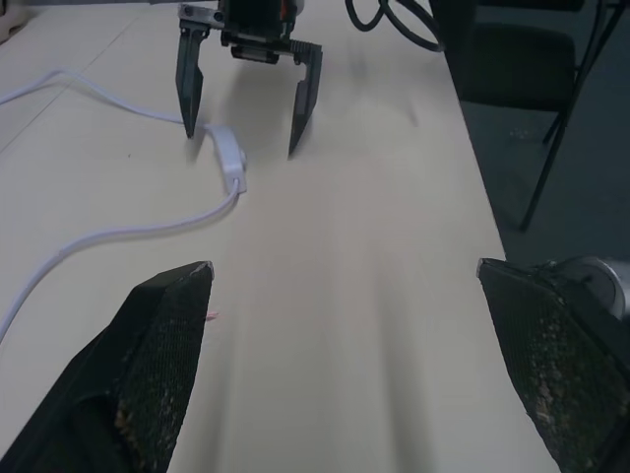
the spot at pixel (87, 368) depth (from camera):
2.3 in.
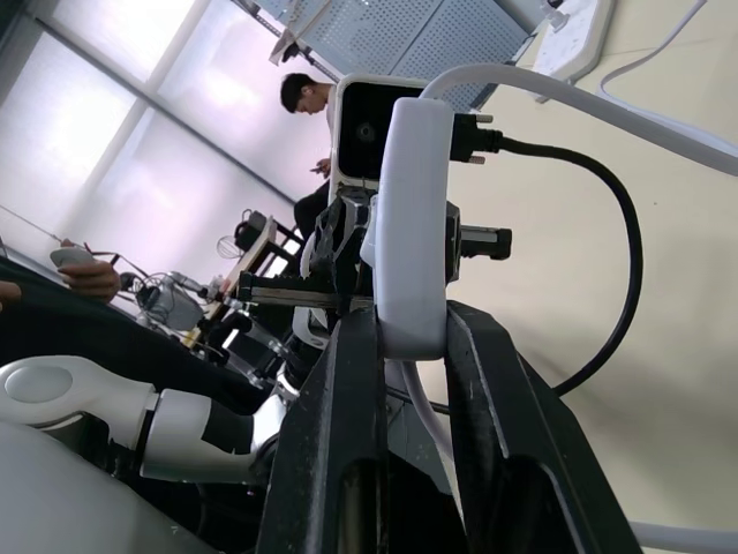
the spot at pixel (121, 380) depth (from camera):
14.6 in.
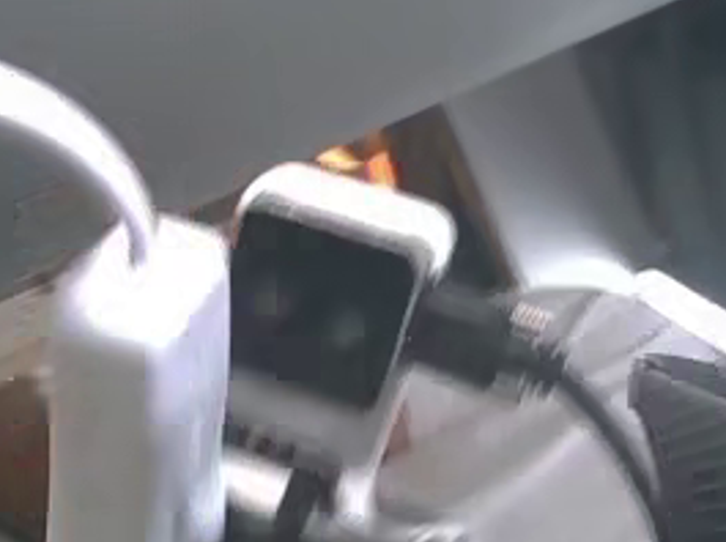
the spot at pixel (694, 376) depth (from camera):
4.0 in.
